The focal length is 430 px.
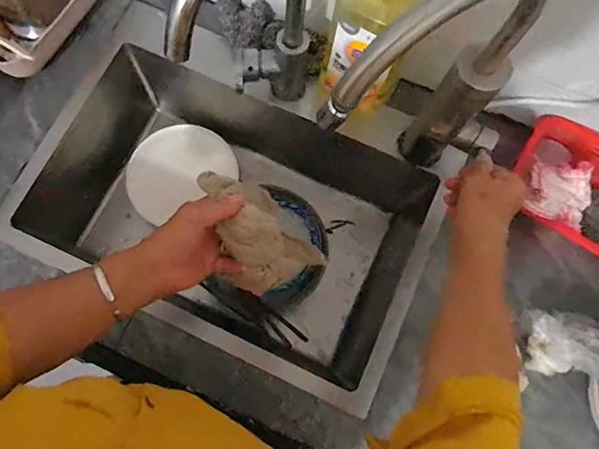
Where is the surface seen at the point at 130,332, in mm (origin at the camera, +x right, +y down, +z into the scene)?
(-221, 142, 551)

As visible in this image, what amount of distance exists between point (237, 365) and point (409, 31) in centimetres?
44.6

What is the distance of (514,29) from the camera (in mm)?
392

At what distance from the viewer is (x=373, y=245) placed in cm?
79.4

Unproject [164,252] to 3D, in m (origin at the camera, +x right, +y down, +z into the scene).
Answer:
(-0.129, 0.027, 0.403)

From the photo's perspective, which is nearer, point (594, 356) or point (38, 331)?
point (38, 331)

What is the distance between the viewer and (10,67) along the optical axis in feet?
1.838

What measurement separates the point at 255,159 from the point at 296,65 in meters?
0.234

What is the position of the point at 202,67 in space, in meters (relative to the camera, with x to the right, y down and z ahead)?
(-0.167, -0.267, 0.726)

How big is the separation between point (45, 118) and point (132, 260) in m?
0.391

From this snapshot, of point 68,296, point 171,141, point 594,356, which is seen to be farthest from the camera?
point 171,141

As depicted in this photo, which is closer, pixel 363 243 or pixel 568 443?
pixel 568 443

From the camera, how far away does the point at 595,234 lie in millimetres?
635

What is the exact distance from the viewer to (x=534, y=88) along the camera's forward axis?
0.579 meters

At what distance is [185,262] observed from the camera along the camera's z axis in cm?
41.3

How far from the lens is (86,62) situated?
648mm

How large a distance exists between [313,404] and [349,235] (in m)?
0.334

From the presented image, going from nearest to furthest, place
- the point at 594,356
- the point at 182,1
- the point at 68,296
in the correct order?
the point at 182,1, the point at 68,296, the point at 594,356

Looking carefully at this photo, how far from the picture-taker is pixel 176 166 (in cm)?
78.5

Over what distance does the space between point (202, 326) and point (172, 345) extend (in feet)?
0.622

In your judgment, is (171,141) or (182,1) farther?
(171,141)

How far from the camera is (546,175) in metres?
0.585

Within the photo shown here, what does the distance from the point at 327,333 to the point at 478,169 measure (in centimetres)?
38.4
